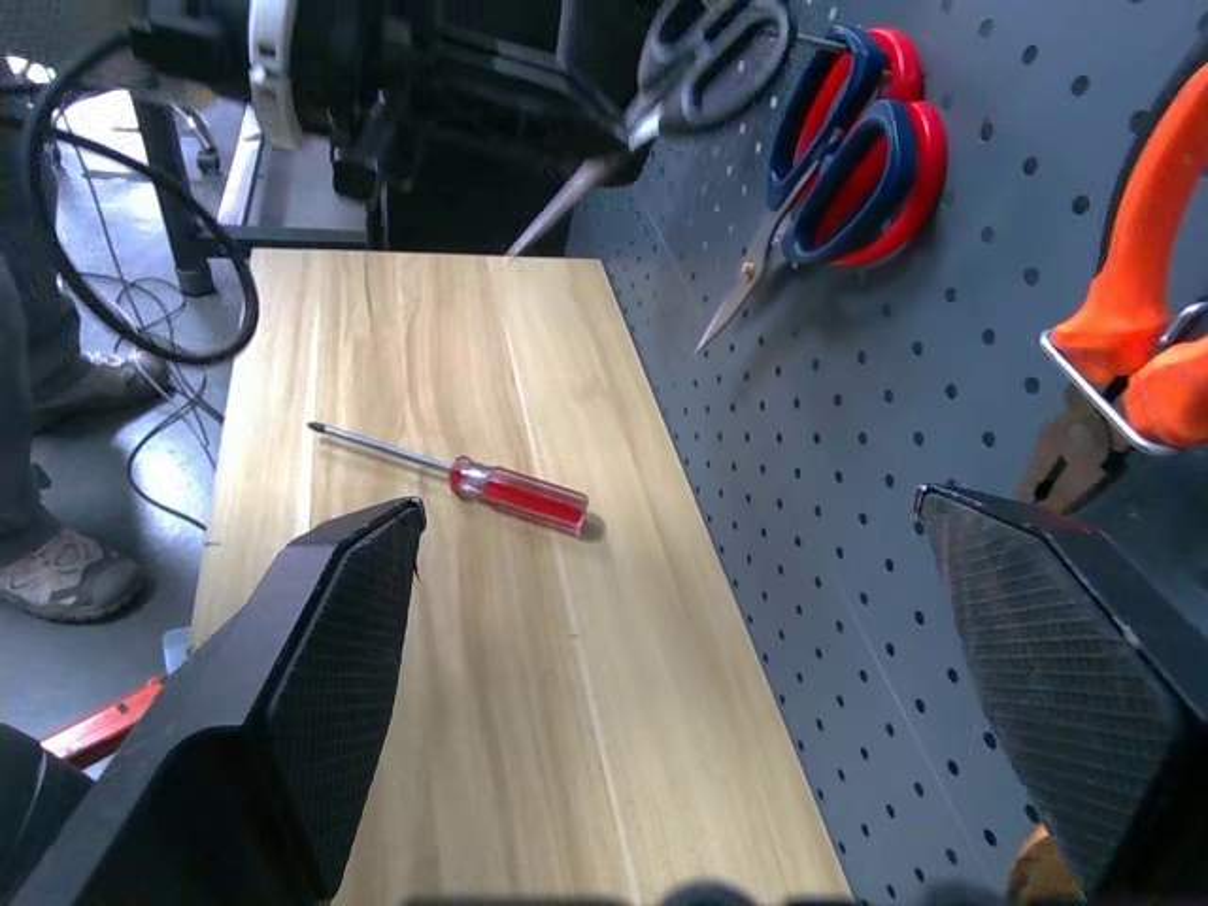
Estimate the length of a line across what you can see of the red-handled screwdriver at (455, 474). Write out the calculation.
Real span: about 17.7 cm
Edges: (311, 428), (584, 516)
Apparent span = sqrt((584 - 311)^2 + (516 - 428)^2) = 287 px
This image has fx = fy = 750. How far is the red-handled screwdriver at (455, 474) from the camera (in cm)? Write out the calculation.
Depth = focal length * real span / apparent span = 750 * 17.7 / 287 = 46.3 cm
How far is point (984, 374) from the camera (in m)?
0.241
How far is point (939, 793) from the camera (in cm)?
26.8
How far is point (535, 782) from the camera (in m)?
0.334
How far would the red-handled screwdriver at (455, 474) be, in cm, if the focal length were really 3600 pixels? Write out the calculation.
Depth = focal length * real span / apparent span = 3600 * 17.7 / 287 = 222.0 cm
